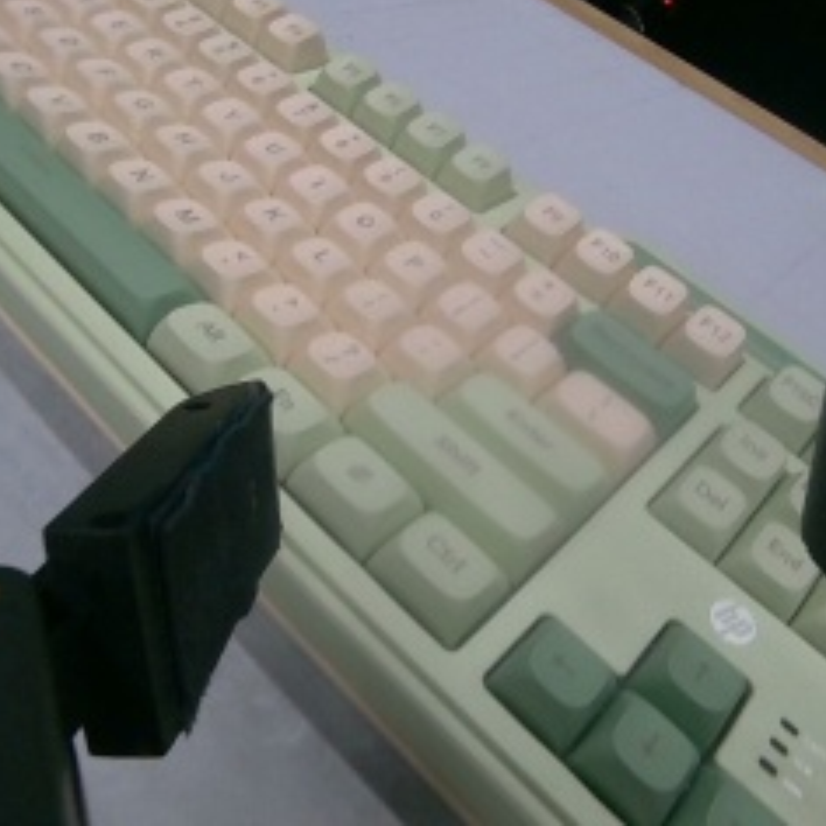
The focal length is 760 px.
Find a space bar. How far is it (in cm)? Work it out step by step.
Position in the image: (99, 246)
Edges: (12, 210), (61, 160)
Size in the image = √((61 - 12)² + (210 - 160)²) = 70 px
True size ≈ 1.7 cm
Distance = focal length · true size / size in the image = 760 · 1.7 / 70 = 18.5 cm
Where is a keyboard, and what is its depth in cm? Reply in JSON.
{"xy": [222, 218], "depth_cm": 19.5}
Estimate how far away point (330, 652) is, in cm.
14.2
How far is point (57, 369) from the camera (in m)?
0.17
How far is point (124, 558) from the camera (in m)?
0.06
